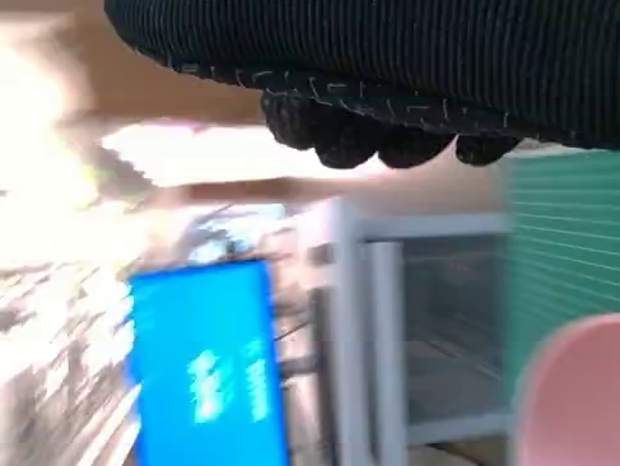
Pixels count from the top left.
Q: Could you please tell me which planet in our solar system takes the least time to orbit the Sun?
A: Mercury
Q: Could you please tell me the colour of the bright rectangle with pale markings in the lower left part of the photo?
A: It is bright blue.
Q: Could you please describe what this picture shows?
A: A blurry close-up view shows a black ribbed object with rounded bumps across the top, a bright blue rectangle at the lower left, a pale frame around a grey panel, a green lined surface on the right and a rounded pink shape in the lower right corner.
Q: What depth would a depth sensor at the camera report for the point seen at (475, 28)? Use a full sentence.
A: The estimated depth of the point seen at (475, 28) from the camera is 5.8 centimeters.
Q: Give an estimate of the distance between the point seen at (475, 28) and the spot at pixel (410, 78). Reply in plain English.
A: Straight-line distance, the point seen at (475, 28) to the spot at pixel (410, 78): 1.0 centimeters.
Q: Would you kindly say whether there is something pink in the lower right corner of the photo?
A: Yes, there is.
